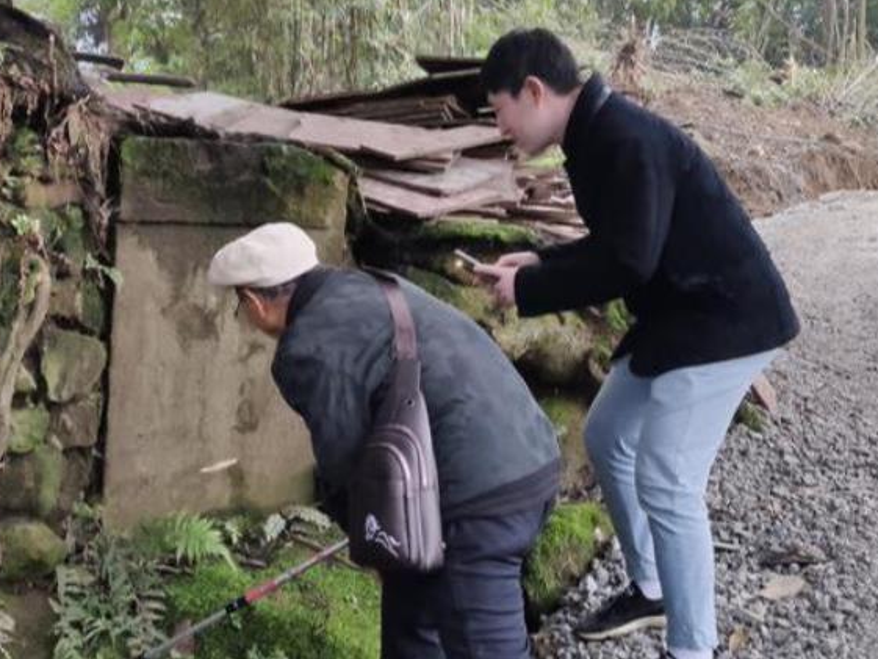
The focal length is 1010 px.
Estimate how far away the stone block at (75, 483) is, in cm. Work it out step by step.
Edges: (75, 451), (69, 513)
Real size ~ 23.8 cm
Size in pixels = sqrt((75 - 69)**2 + (513 - 451)**2) = 62 px
Distance = focal length * real size / size in pixels = 1010 * 23.8 / 62 = 387.7 cm
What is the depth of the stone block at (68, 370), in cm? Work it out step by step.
Edges: (63, 329), (63, 404)
Real size ~ 28.4 cm
Size in pixels = 404 - 329 = 75 px
Distance = focal length * real size / size in pixels = 1010 * 28.4 / 75 = 382.5 cm
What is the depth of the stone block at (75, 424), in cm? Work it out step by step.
Edges: (89, 394), (88, 448)
Real size ~ 20.9 cm
Size in pixels = sqrt((89 - 88)**2 + (448 - 394)**2) = 54 px
Distance = focal length * real size / size in pixels = 1010 * 20.9 / 54 = 390.9 cm
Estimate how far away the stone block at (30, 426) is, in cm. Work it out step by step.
Edges: (28, 404), (28, 452)
Real size ~ 17.5 cm
Size in pixels = 452 - 404 = 48 px
Distance = focal length * real size / size in pixels = 1010 * 17.5 / 48 = 368.2 cm
